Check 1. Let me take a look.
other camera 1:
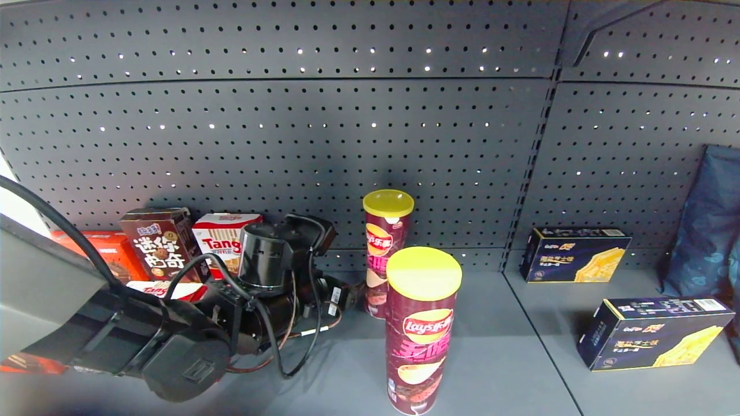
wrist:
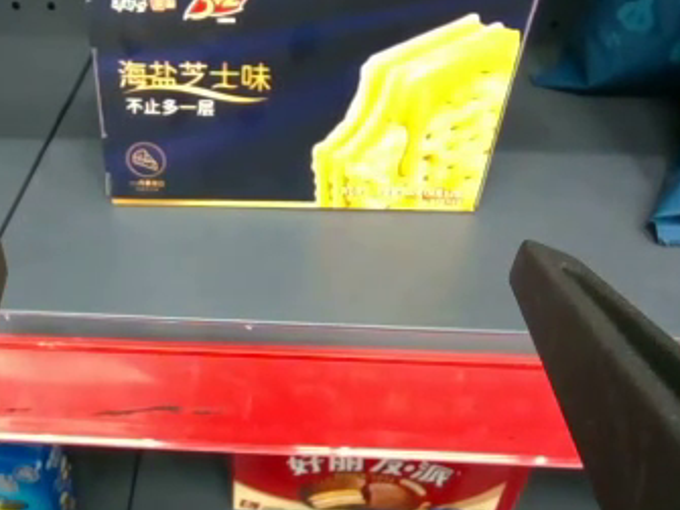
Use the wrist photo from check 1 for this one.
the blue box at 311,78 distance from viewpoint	269 mm
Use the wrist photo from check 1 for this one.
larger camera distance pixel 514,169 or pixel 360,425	pixel 514,169
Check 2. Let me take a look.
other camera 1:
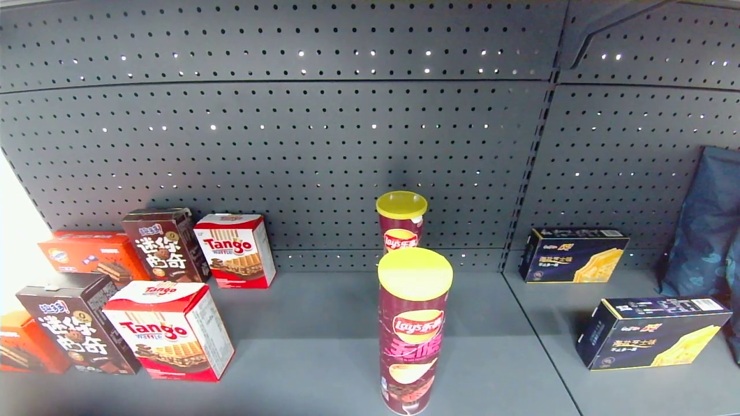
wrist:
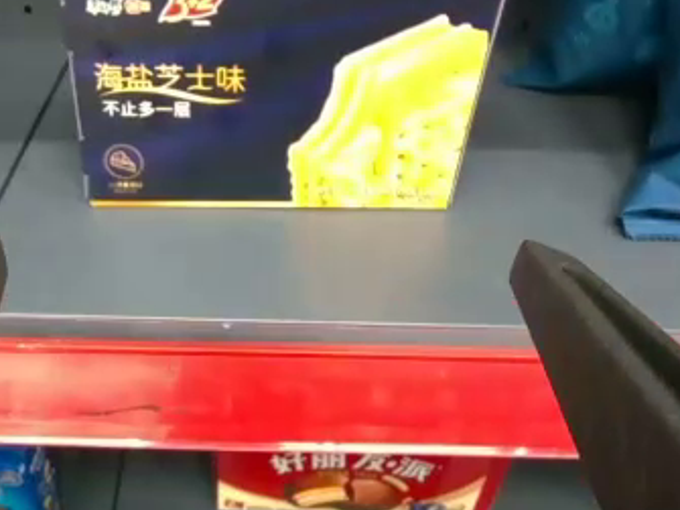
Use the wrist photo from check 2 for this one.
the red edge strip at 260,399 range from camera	245 mm
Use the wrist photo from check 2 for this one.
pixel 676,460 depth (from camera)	87 mm
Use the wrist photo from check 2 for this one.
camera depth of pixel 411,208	313 mm
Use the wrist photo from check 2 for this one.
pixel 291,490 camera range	612 mm
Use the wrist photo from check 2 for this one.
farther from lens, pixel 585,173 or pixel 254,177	pixel 585,173
